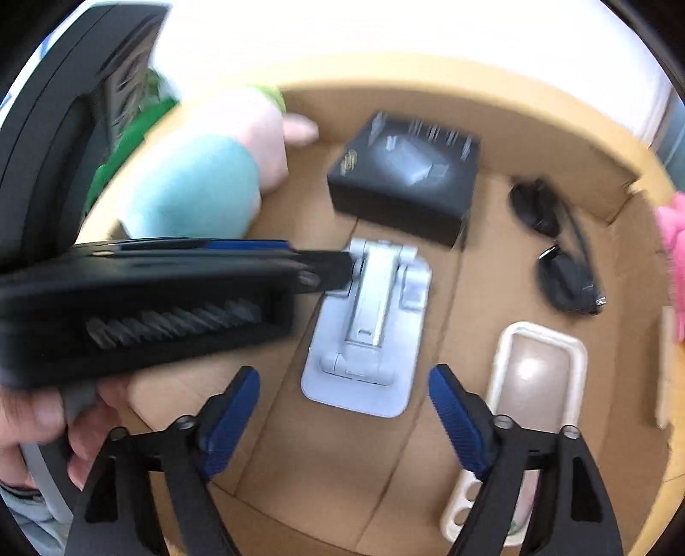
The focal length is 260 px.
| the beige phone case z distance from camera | 13.8 cm |
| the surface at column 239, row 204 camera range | 15.4 cm |
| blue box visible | Nope |
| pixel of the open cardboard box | column 428, row 491 |
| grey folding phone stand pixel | column 368, row 325 |
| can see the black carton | Yep |
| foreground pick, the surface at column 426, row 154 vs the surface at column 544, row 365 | The surface at column 544, row 365 |
